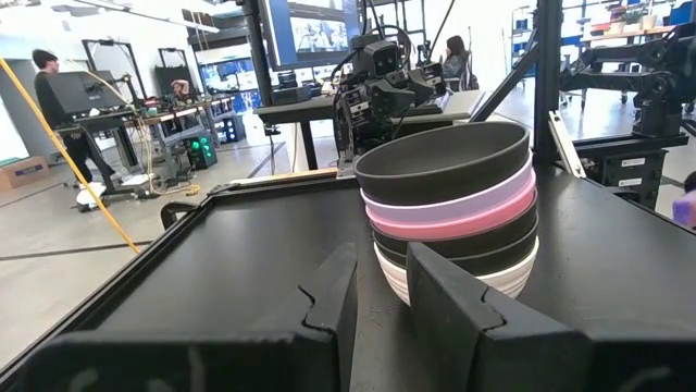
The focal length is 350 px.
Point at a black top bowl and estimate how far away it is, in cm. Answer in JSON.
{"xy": [472, 148], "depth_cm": 35.5}
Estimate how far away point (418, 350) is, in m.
0.317
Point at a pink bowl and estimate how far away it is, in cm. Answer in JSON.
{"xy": [492, 218], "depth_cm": 26.0}
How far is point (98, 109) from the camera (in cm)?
367.0
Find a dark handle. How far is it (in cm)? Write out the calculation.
Position in the image: (175, 207)
Edges: (161, 220), (186, 202)
Apparent span = √((186 − 161)² + (220 − 202)²) = 31 px
Physical span ≈ 6.5 cm
Distance = focal length × physical span / apparent span = 350 × 6.5 / 31 = 73.4 cm
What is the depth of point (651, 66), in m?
0.705
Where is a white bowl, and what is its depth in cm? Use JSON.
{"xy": [508, 281], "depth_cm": 28.2}
